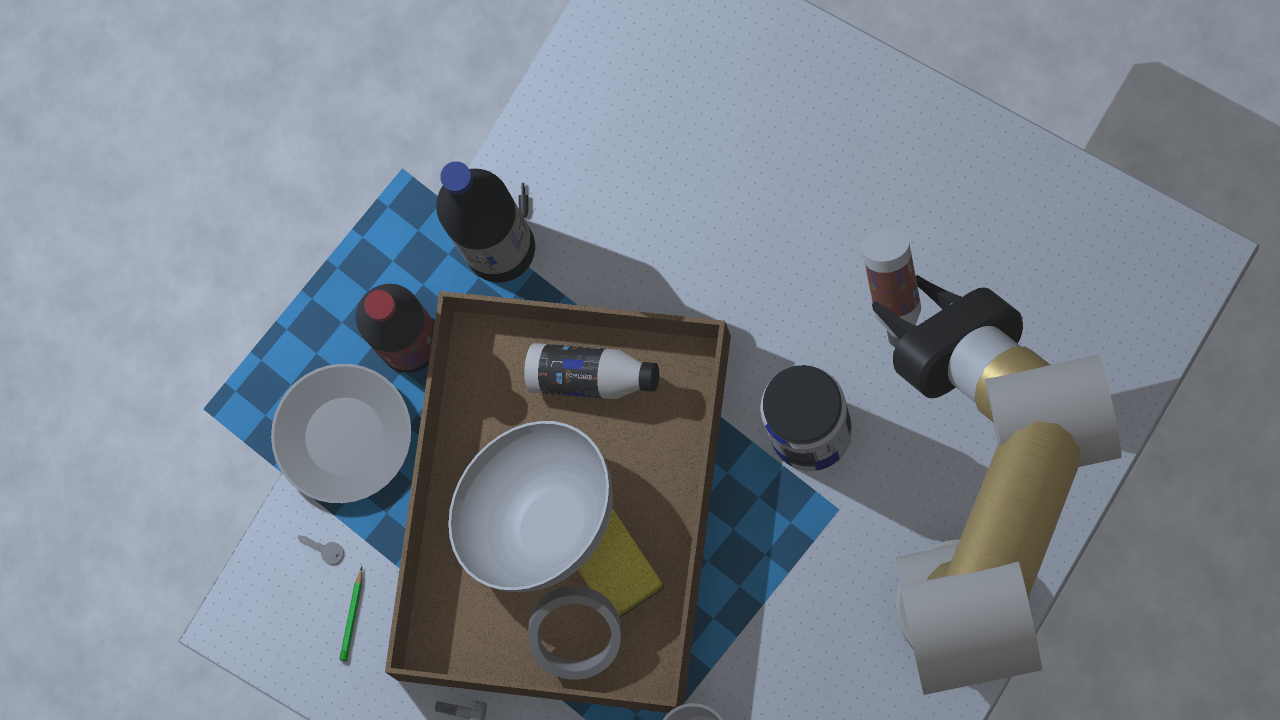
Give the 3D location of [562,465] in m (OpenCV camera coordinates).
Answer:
(-0.081, 0.110, 3.727)

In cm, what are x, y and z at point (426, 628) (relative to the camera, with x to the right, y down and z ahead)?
(-22.2, 27.9, 372.8)

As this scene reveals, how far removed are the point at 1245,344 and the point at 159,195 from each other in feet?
4.665

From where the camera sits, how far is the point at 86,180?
4.731m

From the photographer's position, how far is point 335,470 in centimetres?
377.1

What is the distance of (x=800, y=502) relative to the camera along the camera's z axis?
3.716 metres

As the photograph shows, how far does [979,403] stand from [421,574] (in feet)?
2.200

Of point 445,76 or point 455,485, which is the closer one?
point 455,485

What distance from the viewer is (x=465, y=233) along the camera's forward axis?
3.608m

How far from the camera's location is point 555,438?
12.199 ft

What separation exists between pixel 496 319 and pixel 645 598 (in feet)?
1.117

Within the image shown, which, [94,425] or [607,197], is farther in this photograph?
[94,425]

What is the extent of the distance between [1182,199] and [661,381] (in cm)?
107.7

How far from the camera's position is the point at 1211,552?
447.3 centimetres

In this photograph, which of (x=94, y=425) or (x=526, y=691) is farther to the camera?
(x=94, y=425)

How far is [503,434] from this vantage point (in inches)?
146.56

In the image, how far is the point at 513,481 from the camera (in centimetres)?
374.4
